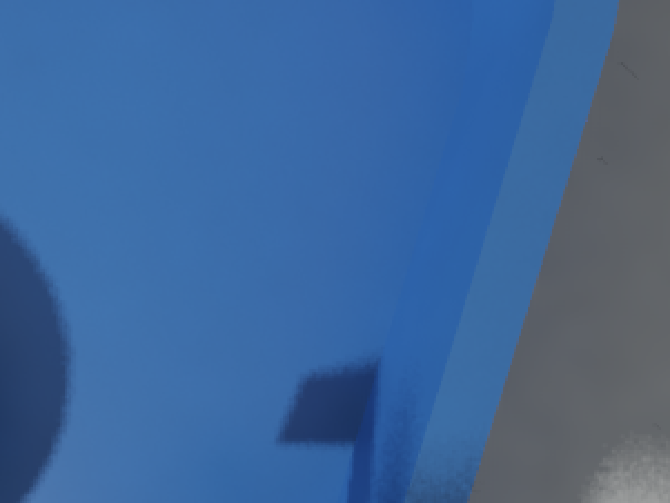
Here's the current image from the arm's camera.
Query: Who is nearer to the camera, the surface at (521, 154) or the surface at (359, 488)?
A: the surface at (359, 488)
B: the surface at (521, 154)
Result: B: the surface at (521, 154)
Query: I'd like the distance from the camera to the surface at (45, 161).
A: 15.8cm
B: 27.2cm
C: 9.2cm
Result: A: 15.8cm
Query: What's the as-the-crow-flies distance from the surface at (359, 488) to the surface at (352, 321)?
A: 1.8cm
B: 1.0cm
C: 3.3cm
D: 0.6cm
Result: C: 3.3cm
